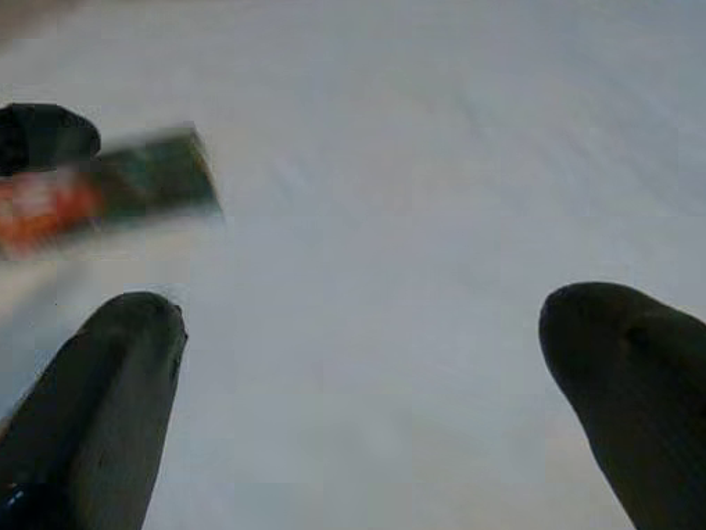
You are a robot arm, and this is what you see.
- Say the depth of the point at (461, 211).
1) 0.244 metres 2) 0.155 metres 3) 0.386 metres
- 3)
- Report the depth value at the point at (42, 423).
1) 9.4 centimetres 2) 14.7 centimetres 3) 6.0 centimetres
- 3)
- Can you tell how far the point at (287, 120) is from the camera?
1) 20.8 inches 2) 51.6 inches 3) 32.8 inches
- 1)
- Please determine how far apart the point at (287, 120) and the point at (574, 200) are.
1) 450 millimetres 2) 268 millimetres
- 2)
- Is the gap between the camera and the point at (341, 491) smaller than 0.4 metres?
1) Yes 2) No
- 1)
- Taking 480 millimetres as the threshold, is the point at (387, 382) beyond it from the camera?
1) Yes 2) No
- 2)
